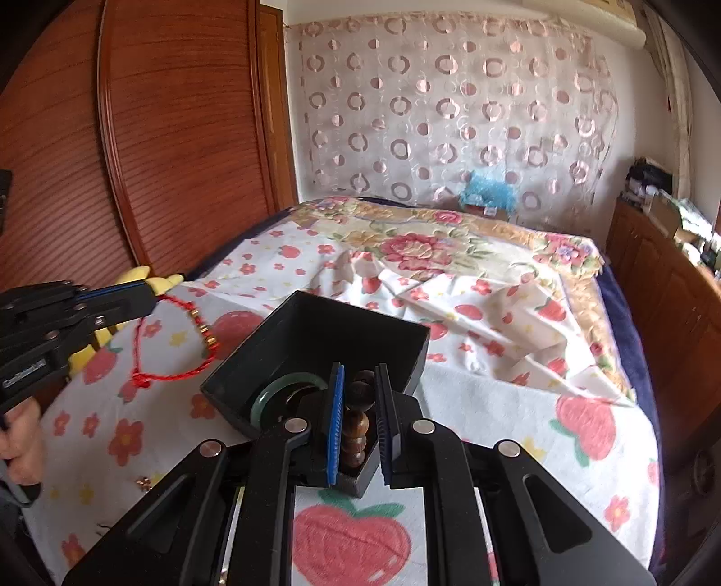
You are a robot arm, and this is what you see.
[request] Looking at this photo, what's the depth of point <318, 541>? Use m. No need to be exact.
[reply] Around 0.13 metres
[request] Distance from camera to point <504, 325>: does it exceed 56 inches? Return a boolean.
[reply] False
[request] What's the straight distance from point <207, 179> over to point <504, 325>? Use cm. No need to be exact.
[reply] Around 110 centimetres
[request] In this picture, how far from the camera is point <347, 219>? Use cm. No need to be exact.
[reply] Around 119 centimetres
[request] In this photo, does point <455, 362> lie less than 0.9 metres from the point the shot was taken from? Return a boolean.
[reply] True
